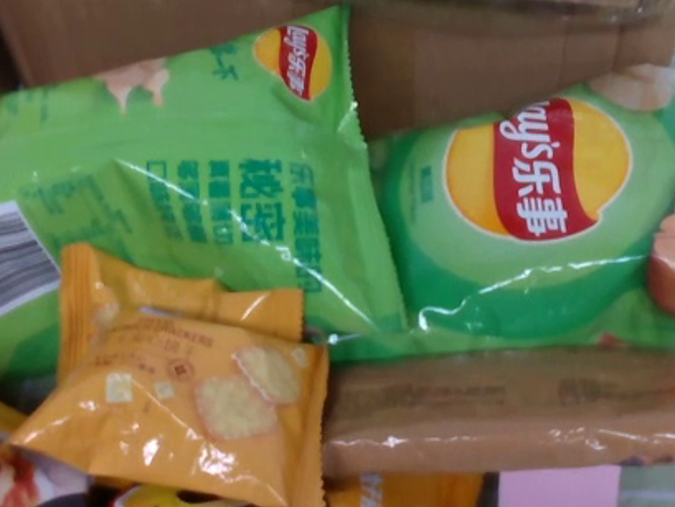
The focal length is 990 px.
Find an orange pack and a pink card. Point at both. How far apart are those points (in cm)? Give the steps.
Orange pack: pixel (207, 408), depth ≈ 28.2 cm
Pink card: pixel (555, 504), depth ≈ 30.8 cm
Difference in the image plane ≈ 10.9 cm
Depth difference = 30.8 - 28.2 = 2.6 cm
Total distance = √(difference in the image plane² + depth difference²) = √(10.9² + 2.6²) = 11.2 cm
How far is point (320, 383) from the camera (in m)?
0.305
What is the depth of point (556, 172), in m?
0.336
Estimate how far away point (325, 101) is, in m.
0.362
